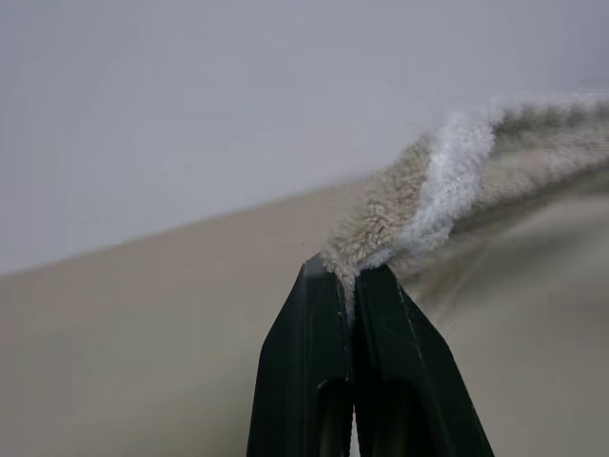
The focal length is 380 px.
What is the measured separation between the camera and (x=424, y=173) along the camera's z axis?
8.6 centimetres

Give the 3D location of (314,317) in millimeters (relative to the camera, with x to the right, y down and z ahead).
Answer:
(2, 16, 67)

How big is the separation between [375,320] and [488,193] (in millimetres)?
59

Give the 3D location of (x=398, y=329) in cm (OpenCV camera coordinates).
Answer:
(1.6, 1.8, 6.6)

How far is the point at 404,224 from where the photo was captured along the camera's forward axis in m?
0.083

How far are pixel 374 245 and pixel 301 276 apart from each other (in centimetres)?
1.7

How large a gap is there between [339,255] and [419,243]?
2.0 centimetres

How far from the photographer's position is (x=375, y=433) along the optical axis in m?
0.065

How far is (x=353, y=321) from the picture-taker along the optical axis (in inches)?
2.90

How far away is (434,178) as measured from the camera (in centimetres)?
8.7

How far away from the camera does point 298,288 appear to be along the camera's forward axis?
75 millimetres

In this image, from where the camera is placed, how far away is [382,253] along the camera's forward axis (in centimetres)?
8.0

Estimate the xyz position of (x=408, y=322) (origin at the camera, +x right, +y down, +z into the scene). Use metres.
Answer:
(0.019, 0.017, 0.067)

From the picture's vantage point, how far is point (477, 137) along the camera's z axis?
95 mm

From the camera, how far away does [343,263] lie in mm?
78
